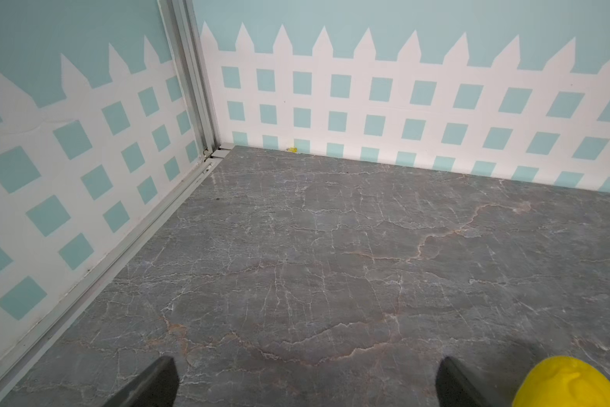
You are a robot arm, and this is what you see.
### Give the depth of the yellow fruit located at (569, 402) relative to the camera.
~0.145 meters

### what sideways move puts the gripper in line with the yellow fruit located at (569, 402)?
right: 0.150 meters

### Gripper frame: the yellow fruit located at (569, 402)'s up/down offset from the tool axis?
down: 0.060 meters

